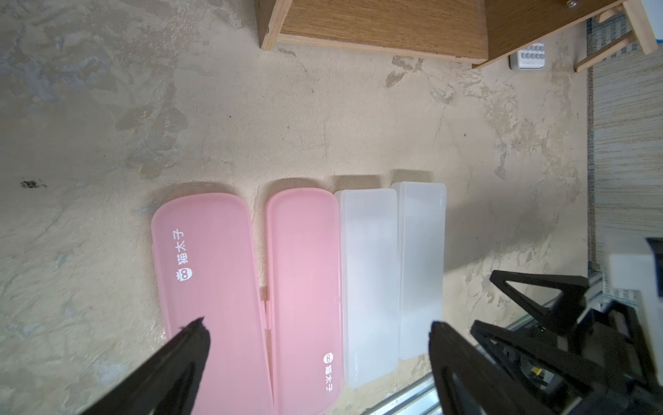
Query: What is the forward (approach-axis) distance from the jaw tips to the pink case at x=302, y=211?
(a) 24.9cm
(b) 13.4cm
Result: b
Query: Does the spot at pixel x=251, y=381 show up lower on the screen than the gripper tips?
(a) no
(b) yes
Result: b
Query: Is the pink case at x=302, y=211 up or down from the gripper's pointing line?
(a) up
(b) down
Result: b
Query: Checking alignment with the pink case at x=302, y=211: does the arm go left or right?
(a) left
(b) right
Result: a
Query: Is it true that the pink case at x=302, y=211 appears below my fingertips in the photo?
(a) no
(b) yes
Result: a
